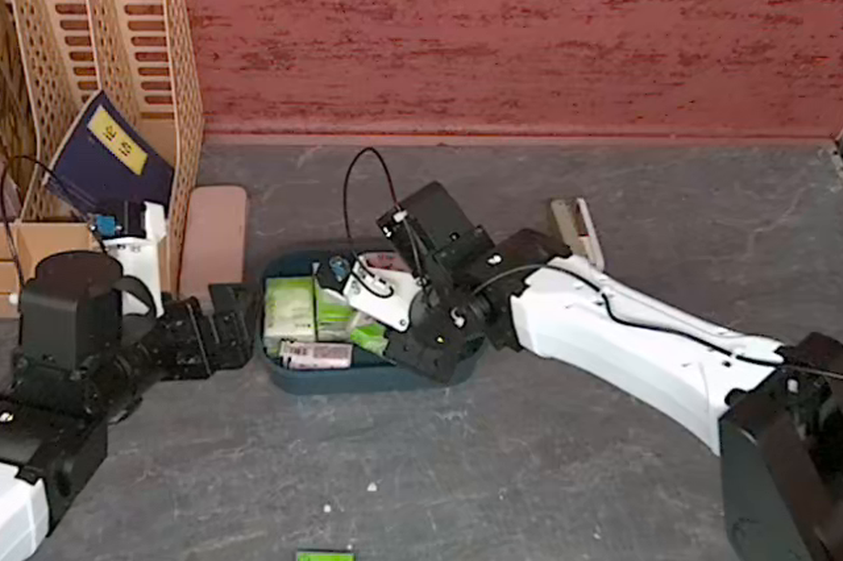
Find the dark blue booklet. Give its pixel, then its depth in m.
(104, 163), 1.068 m
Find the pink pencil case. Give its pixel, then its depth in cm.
(215, 249), 109.7 cm
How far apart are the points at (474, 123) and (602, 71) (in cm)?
17.5
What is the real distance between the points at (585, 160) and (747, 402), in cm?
73.2
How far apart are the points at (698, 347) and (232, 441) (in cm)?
53.6
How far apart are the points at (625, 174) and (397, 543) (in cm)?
56.2
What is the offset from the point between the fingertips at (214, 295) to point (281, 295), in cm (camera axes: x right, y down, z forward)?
4.4, 1.2, 17.1
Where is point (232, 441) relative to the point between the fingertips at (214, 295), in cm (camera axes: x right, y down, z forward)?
-0.2, 15.8, 13.8
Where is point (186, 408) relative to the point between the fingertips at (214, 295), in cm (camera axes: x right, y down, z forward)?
-5.4, 12.9, 16.3
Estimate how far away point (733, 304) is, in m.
1.076
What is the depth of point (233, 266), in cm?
108.3
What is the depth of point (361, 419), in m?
0.987
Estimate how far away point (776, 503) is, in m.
0.513
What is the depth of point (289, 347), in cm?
97.6
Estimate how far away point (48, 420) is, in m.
0.597
